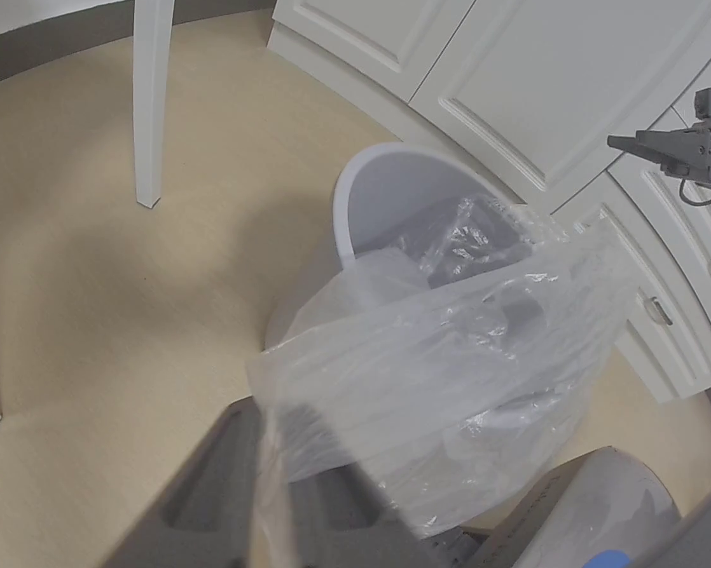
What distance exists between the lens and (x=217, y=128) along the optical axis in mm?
496

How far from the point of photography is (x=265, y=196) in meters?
0.481

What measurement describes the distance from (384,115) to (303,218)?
1.319 feet

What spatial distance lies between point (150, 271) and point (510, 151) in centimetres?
70.4

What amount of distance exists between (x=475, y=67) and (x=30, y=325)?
2.686 feet

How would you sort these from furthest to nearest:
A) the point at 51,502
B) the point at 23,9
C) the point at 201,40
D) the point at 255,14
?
the point at 255,14 → the point at 201,40 → the point at 23,9 → the point at 51,502

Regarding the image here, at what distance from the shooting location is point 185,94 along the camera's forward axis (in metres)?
0.497

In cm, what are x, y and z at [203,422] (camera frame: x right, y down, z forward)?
(-15.0, 15.0, 31.1)

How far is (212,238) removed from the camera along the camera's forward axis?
40.4cm

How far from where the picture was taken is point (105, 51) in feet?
1.468

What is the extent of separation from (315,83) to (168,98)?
0.376 metres

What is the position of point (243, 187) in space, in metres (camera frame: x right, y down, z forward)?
(-0.168, -0.146, 0.467)

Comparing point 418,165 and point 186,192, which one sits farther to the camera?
point 186,192

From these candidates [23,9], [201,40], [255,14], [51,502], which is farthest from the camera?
[255,14]

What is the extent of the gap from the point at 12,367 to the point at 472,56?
85.6 centimetres

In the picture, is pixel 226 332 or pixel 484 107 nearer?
pixel 226 332

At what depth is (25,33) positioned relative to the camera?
28.0cm

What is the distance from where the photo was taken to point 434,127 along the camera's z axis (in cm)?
69.0

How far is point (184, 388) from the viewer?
1.026 ft

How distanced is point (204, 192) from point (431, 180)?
0.315 meters

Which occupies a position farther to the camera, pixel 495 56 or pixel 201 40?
pixel 201 40

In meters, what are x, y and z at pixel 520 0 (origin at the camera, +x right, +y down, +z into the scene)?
(0.328, -0.472, 0.444)

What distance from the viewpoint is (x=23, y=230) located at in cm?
26.7
